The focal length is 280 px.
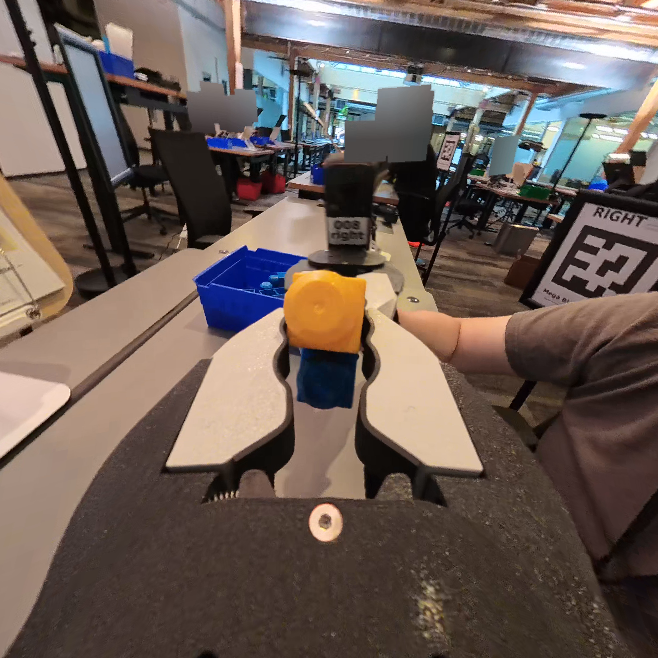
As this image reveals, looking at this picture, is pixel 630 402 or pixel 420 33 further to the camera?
pixel 420 33

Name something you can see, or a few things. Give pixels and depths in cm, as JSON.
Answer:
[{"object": "yellow block", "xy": [322, 309], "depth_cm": 9.8}, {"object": "grey table", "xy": [107, 320], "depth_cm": 51.4}]

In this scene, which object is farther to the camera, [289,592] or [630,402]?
[630,402]

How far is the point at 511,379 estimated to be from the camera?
1697 mm

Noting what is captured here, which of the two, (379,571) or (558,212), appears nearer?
(379,571)

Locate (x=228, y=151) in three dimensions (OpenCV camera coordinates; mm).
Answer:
(-1332, -2354, 3657)

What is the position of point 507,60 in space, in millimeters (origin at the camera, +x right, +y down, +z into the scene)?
(2894, -4357, 4479)

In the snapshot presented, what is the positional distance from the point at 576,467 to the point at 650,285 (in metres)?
0.51

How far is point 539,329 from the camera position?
0.39 meters

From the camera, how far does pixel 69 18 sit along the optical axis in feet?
15.49

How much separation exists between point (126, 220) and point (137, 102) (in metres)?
1.30

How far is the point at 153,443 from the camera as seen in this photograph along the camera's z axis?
66 millimetres

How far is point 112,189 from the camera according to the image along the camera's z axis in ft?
2.48

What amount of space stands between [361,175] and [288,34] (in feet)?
22.11

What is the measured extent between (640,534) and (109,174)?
1182 mm

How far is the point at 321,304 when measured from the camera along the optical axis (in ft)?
0.32

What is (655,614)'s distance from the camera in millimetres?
247

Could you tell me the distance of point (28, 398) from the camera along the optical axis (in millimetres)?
358
